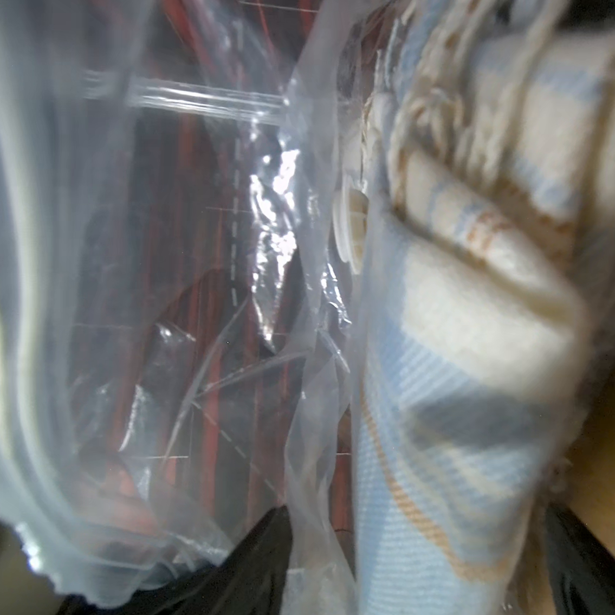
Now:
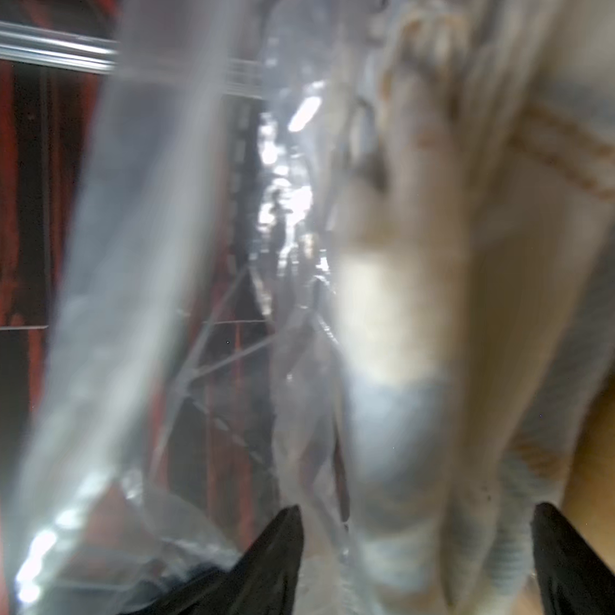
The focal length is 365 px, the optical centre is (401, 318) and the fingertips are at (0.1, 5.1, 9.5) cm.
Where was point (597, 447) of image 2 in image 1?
[580, 495]
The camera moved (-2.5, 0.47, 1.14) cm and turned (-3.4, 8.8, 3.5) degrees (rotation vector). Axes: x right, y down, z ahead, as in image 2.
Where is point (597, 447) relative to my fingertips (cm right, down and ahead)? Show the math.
In image 1: (580, 495)
Lens distortion: small
Corrected for the turn = (580, 495) rotated by (3.4, -8.8, -3.5) degrees = (520, 451)
Parallax in x = 520 - 597 = -77 px
Pixels from centre = 520 - 401 = 119 px
Depth = (focal length * move right - pixels from centre * move ahead) / parallax = (365 * (-2.5) - 119 * 1.14) / (-77) = (-912.5 - 135.66) / (-77) = -1048.16 / (-77) = 13.6 cm
Right of the camera ≈ 7.3 cm
Down from the camera ≈ 4.5 cm
From the fingertips = (right, down, depth) - fingertips = (7.3, 4.5, 13.6) - (0.1, 5.1, 9.5) = (7.2, -0.6, 4.1) cm
Would closing now pinch that exact spot? no
